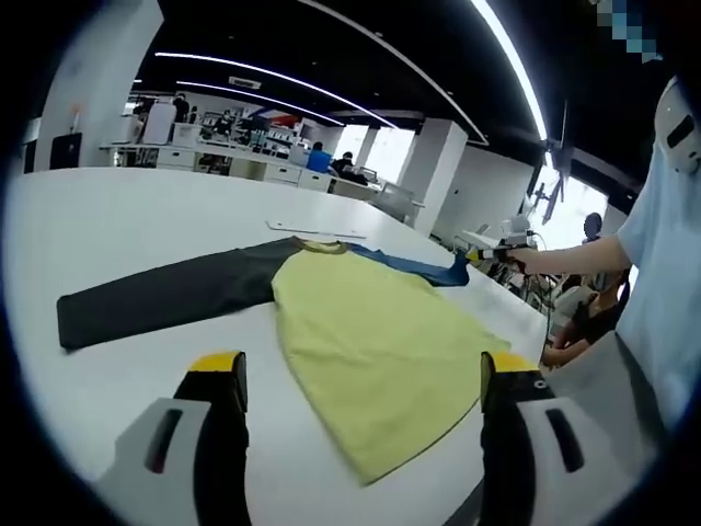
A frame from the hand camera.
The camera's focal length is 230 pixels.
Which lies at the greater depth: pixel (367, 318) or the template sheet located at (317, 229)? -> the template sheet located at (317, 229)
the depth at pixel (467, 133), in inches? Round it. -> around 160in
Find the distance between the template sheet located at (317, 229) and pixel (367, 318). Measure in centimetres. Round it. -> around 35cm
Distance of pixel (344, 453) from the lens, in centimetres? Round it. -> around 13cm
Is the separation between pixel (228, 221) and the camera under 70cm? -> yes
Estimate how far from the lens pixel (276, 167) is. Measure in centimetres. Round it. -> around 214cm
